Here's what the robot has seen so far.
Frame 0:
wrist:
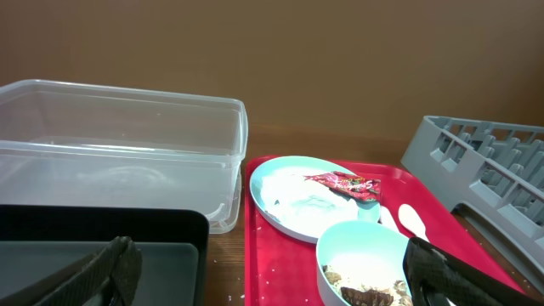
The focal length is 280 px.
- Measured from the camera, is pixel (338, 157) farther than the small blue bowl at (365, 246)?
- Yes
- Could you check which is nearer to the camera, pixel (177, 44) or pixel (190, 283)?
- Pixel (190, 283)
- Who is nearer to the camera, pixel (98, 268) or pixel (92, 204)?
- Pixel (98, 268)
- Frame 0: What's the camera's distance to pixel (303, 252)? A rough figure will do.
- Approximately 32 cm
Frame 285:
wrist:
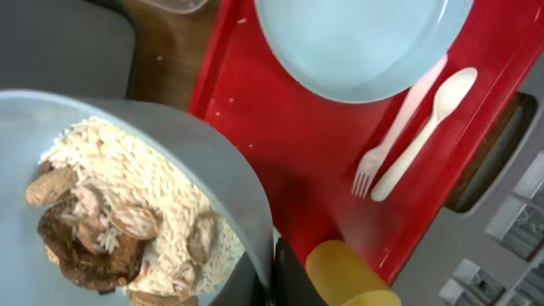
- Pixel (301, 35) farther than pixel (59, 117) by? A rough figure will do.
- Approximately 13 cm
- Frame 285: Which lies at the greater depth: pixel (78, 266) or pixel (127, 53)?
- Pixel (127, 53)
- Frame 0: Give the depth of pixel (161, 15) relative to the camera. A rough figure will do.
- Approximately 50 cm
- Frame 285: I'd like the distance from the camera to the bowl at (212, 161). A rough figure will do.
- Approximately 8 cm
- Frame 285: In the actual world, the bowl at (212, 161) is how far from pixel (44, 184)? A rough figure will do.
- Approximately 7 cm
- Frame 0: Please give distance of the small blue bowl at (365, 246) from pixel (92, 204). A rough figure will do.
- Approximately 32 cm
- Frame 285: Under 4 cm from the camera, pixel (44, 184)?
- No
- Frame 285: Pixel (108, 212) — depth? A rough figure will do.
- Approximately 10 cm
